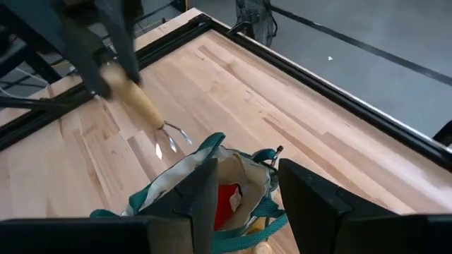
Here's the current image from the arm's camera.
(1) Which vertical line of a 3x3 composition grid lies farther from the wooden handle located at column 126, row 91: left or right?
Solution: right
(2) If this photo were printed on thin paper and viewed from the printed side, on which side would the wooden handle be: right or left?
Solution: left
